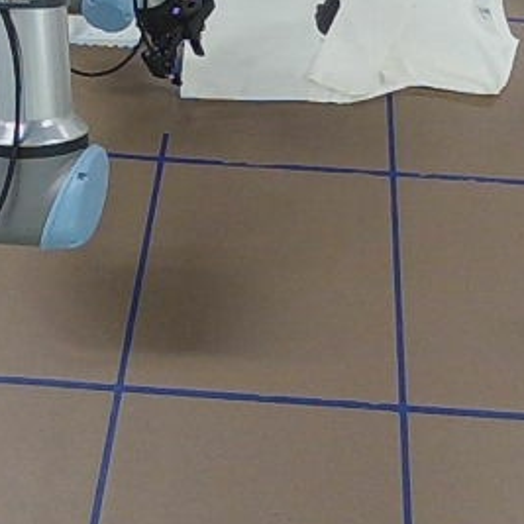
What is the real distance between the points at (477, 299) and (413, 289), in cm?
9.8
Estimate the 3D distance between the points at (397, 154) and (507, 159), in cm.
19.0
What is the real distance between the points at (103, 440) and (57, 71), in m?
0.521
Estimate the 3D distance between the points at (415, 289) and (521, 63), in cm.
54.8
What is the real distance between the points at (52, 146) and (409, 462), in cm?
62.2
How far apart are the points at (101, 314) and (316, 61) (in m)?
0.629
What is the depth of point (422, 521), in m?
0.926
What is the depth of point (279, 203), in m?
1.202
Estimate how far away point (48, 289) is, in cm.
111.1
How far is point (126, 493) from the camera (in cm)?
94.2
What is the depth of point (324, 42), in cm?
140.3
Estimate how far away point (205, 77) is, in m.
1.359
